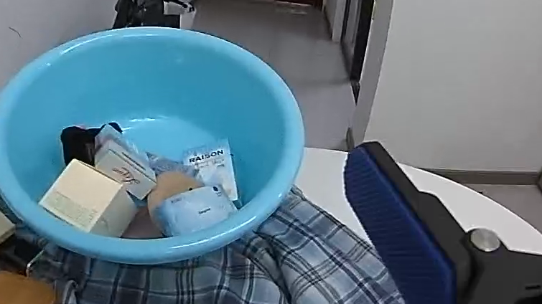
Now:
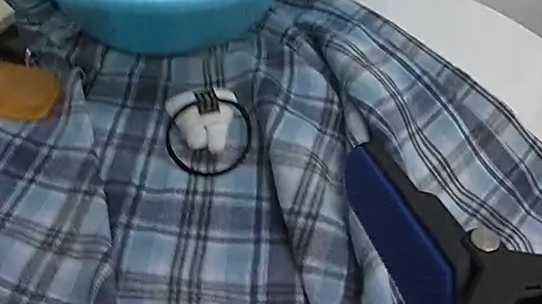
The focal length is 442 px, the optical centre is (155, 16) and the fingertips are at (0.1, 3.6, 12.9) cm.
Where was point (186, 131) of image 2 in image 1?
out of view
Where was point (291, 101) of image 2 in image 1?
out of view
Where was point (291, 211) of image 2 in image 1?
out of view
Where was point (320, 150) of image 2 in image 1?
out of view
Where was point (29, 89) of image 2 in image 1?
[29, 293]
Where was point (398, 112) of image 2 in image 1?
out of view
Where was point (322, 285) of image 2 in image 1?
out of view
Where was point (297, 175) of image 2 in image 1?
out of view
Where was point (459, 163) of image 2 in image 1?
out of view
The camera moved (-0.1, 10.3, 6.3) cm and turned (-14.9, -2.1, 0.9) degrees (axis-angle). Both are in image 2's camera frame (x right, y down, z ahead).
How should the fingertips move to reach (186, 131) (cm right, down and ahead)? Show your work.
Match in image 1: out of view, so can't triangulate
Estimated depth ≈ 27.8 cm
Right of the camera ≈ 2.0 cm
Down from the camera ≈ 7.4 cm
From the fingertips = (right, down, depth) − fingertips = (2.0, 7.4, 27.8) − (0.1, 3.6, 12.9) = (1.9, 3.8, 14.9) cm
Between the fingers? no
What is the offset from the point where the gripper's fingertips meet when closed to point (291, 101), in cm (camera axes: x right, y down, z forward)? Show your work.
Match in image 1: out of view, so can't triangulate
Estimated depth ≈ 29.4 cm
Right of the camera ≈ 9.5 cm
Down from the camera ≈ 5.9 cm
From the fingertips = (right, down, depth) − fingertips = (9.5, 5.9, 29.4) − (0.1, 3.6, 12.9) = (9.4, 2.3, 16.5) cm
Between the fingers? no
